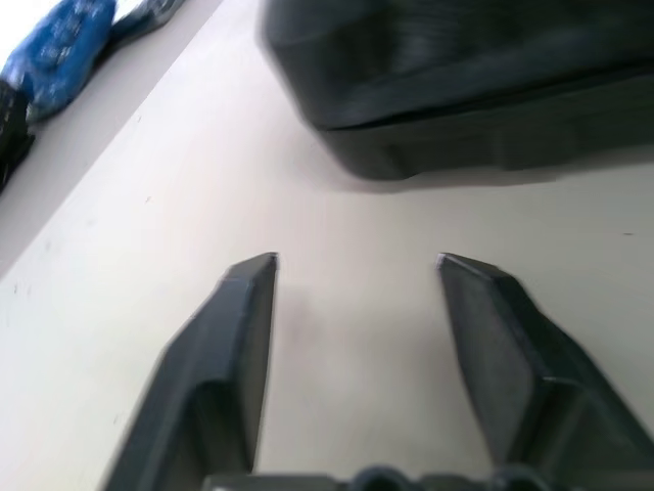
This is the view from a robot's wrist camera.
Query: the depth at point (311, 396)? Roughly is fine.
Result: 4 inches.
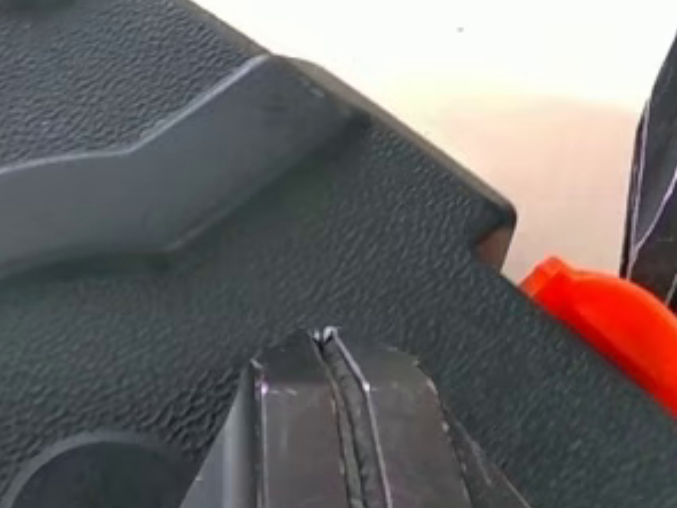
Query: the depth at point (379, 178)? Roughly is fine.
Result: 5 inches.
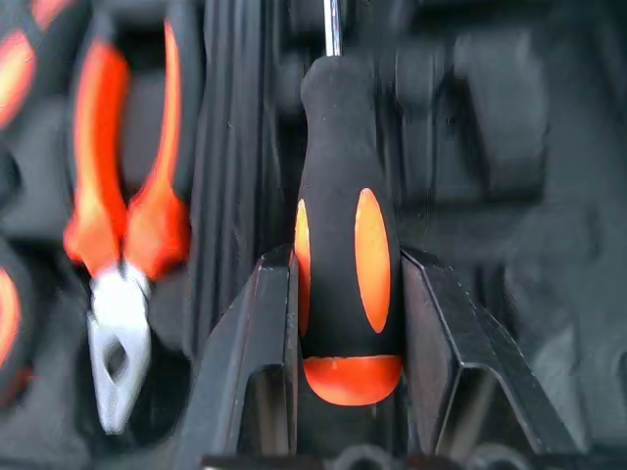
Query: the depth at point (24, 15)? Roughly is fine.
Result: 6 inches.
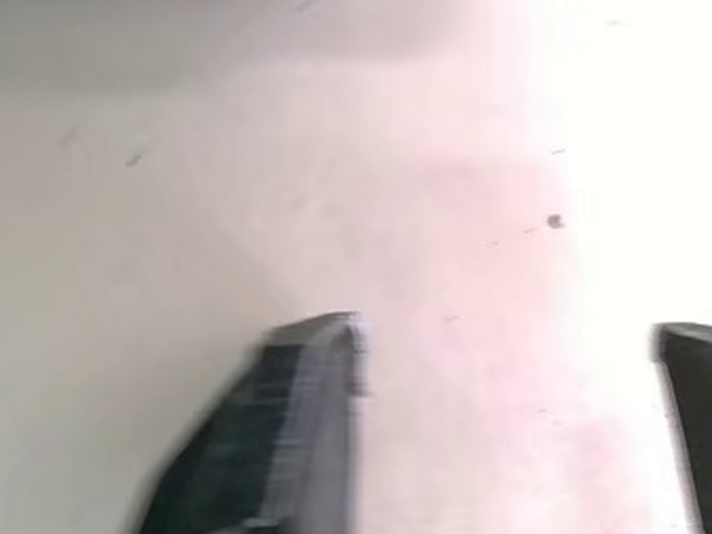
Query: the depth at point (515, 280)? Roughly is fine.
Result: 5 inches.
